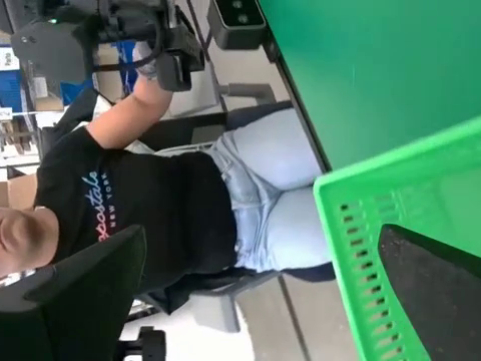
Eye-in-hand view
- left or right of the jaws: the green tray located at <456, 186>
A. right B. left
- A
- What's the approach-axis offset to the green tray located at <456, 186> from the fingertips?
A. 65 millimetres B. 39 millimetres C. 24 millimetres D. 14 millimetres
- A
